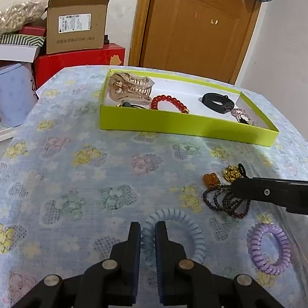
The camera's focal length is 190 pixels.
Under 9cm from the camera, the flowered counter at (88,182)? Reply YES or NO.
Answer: NO
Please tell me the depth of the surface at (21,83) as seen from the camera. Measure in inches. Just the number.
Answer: 21.2
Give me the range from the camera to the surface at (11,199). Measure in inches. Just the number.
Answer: 5.2
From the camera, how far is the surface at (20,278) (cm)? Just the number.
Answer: 8.6
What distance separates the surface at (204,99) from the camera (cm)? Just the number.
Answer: 33.0
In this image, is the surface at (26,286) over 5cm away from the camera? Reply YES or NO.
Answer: YES
